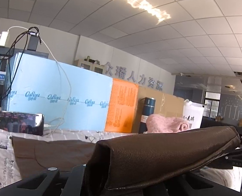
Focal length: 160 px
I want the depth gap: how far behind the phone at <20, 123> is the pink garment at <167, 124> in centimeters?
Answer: 32.3cm
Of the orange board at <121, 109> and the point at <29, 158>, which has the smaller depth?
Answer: the point at <29, 158>
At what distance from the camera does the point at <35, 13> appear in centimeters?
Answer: 296.6cm
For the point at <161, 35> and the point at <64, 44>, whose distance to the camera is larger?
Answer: the point at <64, 44>
